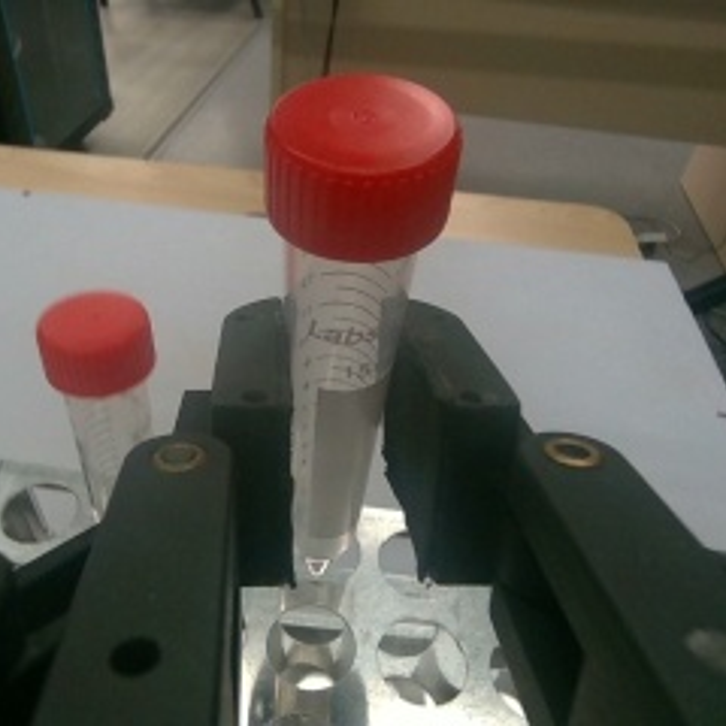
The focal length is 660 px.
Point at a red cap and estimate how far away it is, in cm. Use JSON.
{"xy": [364, 140], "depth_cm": 6.3}
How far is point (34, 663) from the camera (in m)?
0.060
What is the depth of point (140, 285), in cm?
35.4
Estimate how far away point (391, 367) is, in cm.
9.2
